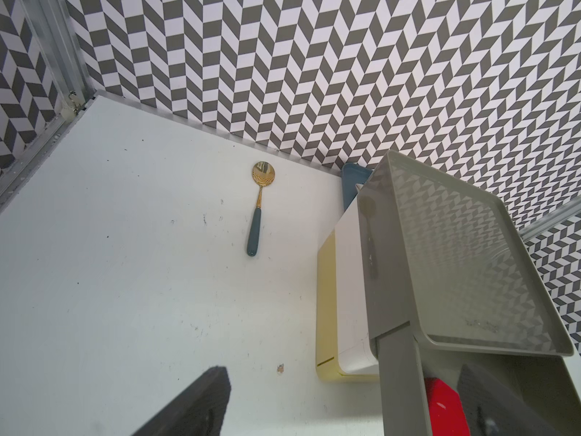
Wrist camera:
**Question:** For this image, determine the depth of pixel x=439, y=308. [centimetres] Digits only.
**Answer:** 18.3

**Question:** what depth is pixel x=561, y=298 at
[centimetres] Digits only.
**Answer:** 60.5

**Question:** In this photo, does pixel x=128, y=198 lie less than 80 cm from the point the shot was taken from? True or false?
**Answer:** true

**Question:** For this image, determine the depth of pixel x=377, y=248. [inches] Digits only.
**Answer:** 9.9

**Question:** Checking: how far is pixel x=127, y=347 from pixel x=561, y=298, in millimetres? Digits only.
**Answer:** 1060

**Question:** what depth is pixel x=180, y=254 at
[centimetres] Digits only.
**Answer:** 37.5

